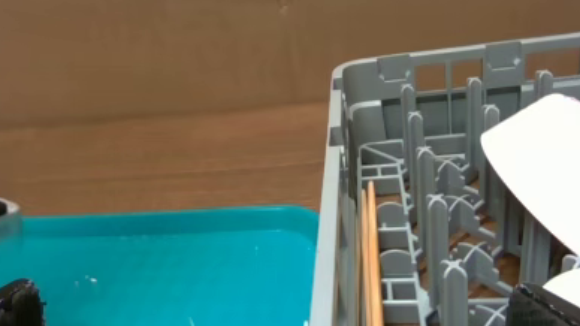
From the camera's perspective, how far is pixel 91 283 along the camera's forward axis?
38.9cm

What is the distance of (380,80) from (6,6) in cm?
52.9

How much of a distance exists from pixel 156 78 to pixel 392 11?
0.32 meters

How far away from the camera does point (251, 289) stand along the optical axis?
0.36 m

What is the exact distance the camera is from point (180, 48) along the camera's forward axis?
24.71 inches

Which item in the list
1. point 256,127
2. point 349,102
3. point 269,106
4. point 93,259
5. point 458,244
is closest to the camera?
point 458,244

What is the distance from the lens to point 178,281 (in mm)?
377

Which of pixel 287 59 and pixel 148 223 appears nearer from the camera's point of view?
pixel 148 223

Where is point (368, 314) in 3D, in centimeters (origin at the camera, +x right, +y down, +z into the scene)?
(4.4, 8.5, 28.0)

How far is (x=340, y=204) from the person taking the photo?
0.27 m

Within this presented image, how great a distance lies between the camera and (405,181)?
1.437 feet

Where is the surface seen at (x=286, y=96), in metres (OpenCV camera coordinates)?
(-0.005, -0.089, 0.640)

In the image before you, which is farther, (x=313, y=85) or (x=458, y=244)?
(x=313, y=85)

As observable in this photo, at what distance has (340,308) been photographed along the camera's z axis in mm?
220

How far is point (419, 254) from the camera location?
344mm

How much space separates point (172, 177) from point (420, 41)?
12.96 inches

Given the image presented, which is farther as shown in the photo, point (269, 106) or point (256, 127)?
point (269, 106)

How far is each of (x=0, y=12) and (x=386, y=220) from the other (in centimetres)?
60.2

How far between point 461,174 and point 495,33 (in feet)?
0.81

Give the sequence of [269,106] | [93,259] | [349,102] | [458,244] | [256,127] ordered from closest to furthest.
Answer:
[458,244] < [93,259] < [349,102] < [256,127] < [269,106]

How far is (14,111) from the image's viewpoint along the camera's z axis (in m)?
0.73

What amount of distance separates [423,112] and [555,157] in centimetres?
21.3

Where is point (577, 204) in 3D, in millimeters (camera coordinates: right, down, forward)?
(139, 20, 241)
